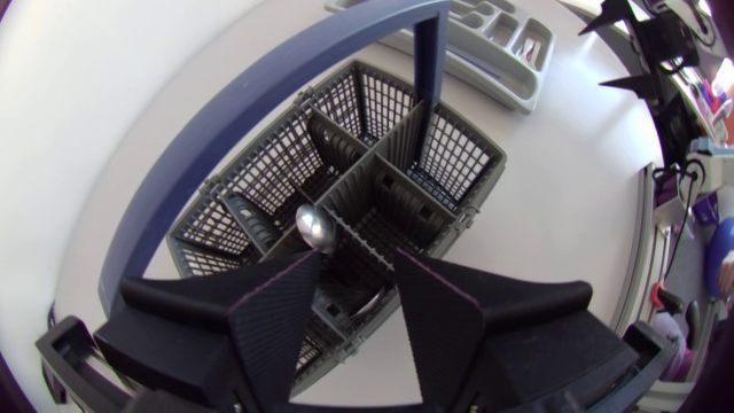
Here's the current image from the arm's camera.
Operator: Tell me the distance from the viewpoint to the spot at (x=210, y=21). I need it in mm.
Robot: Around 432 mm
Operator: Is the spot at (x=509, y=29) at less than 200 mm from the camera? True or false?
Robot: False
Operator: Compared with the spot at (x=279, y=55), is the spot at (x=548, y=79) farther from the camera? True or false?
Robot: True
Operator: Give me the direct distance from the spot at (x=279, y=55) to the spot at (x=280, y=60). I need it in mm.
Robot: Around 3 mm
